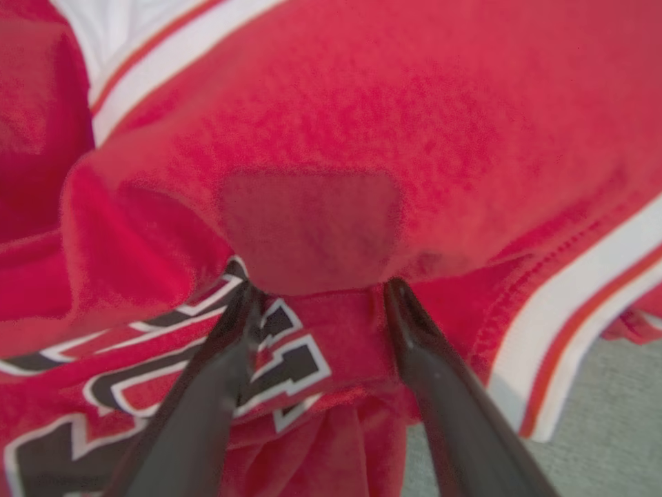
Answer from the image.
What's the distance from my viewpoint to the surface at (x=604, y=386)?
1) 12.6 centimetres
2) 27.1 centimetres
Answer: 1
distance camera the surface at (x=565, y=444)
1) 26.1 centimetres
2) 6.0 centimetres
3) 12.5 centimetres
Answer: 3
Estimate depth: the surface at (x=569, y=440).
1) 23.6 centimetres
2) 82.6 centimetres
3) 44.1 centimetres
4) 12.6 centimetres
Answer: 4
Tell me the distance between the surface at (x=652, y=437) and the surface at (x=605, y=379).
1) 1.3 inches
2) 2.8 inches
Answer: 1
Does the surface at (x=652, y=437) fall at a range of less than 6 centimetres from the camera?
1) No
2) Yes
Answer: 1
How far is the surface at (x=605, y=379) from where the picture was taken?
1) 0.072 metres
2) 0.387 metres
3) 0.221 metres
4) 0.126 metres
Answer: 4
